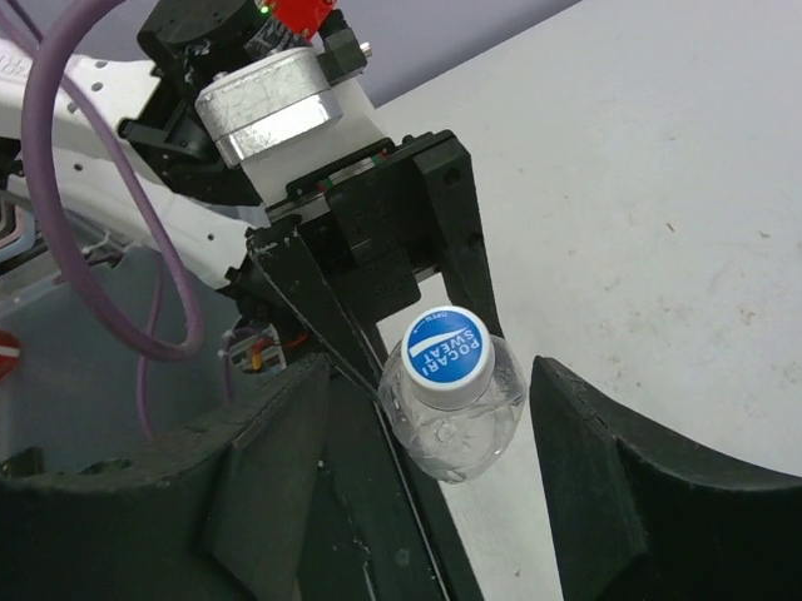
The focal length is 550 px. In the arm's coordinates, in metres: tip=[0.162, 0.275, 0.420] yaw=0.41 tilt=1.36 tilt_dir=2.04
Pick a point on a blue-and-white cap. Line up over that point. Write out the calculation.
Blue-and-white cap: at (447, 347)
Going straight down, the gripper lands at: (448, 391)
Offset right in the picture: about 0.001 m
Offset up in the picture: about 0.014 m
Picture right, in the arm's axes = (cos(yaw), sin(yaw)) = (cos(0.41), sin(0.41)) = (0.917, 0.399)
Picture up, in the arm's axes = (-sin(yaw), cos(yaw)) = (-0.399, 0.917)
Move = offset right * picture right + offset up * picture up = 0.001 * (0.917, 0.399) + 0.014 * (-0.399, 0.917) = (-0.005, 0.013) m
Target = tip + move = (0.162, 0.275) + (-0.005, 0.013) = (0.157, 0.288) m
Length of the move = sqrt((-0.005)^2 + 0.013^2) = 0.014 m
Lined up to begin with (within 0.02 m)? 0.014 < 0.02, so yes
